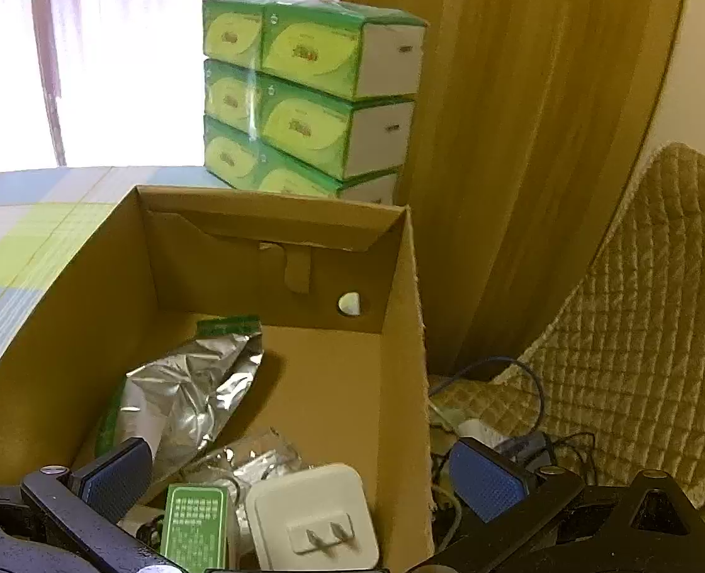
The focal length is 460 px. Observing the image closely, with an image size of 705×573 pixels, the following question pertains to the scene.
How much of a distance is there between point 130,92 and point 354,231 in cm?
131.6

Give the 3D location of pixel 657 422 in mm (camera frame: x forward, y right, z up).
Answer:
(484, 388, -157)

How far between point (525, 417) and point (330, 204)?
0.58m

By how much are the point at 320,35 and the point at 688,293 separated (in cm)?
50.6

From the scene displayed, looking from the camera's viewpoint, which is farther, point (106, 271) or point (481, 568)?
point (106, 271)

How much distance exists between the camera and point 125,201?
328 mm

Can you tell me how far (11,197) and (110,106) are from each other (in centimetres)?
93.8

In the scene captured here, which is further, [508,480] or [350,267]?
[350,267]

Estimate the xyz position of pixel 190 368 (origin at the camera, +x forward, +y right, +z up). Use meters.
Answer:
(0.308, -0.111, -0.056)

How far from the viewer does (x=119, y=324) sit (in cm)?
33.8

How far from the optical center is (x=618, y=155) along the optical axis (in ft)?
2.15

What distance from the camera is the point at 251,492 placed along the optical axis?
0.727 ft

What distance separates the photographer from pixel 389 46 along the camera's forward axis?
396 millimetres

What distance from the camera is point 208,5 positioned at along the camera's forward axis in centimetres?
48.4

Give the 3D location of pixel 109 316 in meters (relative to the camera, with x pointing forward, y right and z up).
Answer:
(0.321, -0.181, -0.020)

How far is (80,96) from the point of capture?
126.6 cm

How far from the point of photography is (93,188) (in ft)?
1.88

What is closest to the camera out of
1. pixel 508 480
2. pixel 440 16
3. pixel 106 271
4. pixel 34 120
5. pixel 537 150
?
pixel 508 480

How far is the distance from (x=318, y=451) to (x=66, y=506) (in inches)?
10.83

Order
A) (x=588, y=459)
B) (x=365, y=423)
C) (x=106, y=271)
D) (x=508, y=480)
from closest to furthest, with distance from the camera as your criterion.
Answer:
(x=508, y=480) → (x=106, y=271) → (x=365, y=423) → (x=588, y=459)

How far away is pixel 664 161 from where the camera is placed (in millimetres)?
531

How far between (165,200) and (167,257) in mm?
57

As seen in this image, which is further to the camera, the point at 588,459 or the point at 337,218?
the point at 588,459
